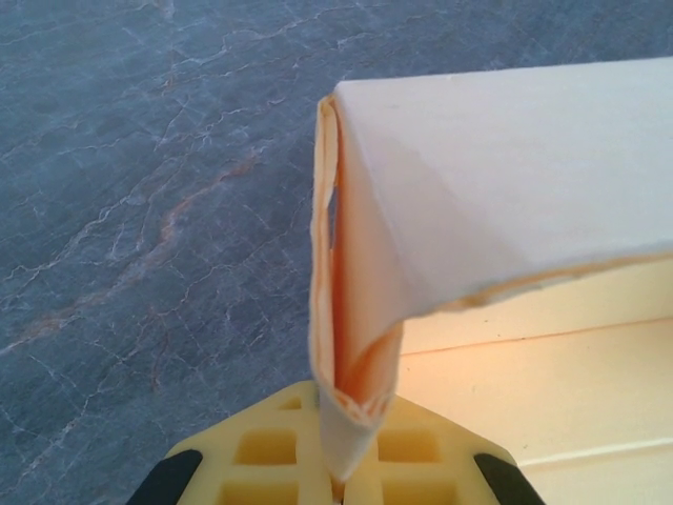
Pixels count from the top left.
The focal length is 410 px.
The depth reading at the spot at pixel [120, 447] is 18.0 cm.
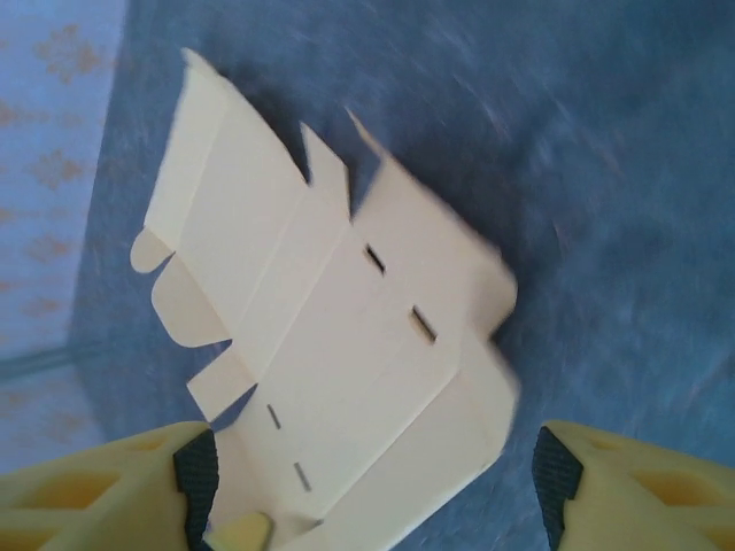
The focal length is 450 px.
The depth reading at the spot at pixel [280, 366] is 30.4 cm.
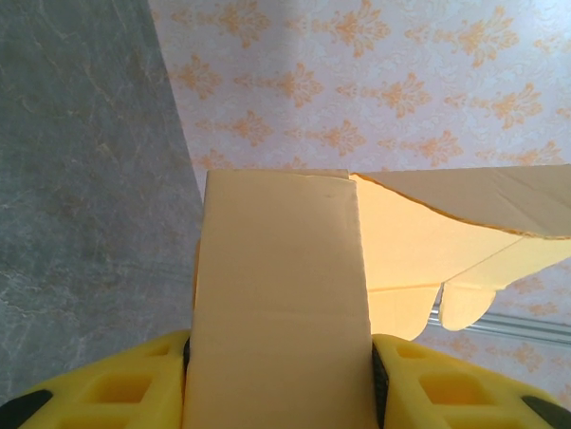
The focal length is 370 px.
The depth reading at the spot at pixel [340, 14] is 37.5 cm.
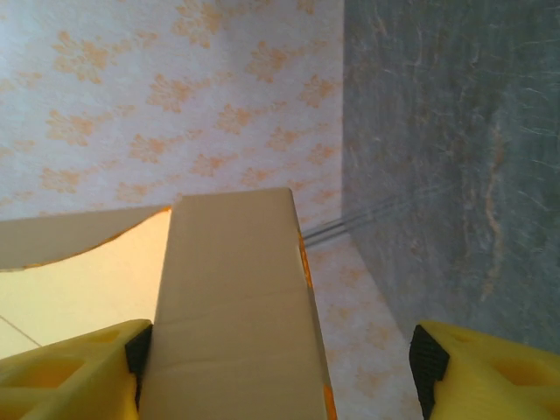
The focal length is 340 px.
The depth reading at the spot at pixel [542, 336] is 26.2 cm.
